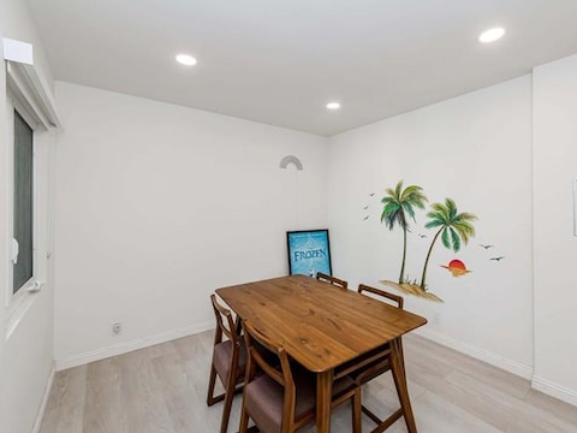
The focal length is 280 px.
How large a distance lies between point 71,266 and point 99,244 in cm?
27

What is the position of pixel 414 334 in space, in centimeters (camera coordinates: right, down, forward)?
(148, 137, 312)

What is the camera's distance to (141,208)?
3117mm

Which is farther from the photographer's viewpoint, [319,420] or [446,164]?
[446,164]

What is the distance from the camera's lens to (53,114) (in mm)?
2166

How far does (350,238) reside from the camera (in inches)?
161

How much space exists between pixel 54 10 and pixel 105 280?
2234 mm

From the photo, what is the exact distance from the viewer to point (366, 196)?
12.5 ft

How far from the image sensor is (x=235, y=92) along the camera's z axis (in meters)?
2.79

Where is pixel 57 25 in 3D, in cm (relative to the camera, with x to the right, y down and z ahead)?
(-142, -120, 190)

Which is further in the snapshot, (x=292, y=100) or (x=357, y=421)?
(x=292, y=100)

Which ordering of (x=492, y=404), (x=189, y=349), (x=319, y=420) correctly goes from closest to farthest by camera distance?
(x=319, y=420) → (x=492, y=404) → (x=189, y=349)

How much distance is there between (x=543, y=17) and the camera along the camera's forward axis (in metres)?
1.47

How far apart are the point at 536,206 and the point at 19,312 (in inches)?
143

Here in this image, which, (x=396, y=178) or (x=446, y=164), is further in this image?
(x=396, y=178)

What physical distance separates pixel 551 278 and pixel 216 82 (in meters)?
3.26

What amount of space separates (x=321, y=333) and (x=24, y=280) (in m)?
2.00

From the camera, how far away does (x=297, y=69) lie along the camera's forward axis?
7.43 ft

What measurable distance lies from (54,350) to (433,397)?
3.27 meters

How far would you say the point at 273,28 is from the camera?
1752 mm

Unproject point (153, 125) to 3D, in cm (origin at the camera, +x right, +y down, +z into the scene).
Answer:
(-140, -98, 314)

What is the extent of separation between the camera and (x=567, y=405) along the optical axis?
6.19 ft

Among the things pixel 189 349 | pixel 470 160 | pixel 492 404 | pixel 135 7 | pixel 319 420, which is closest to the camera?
pixel 319 420
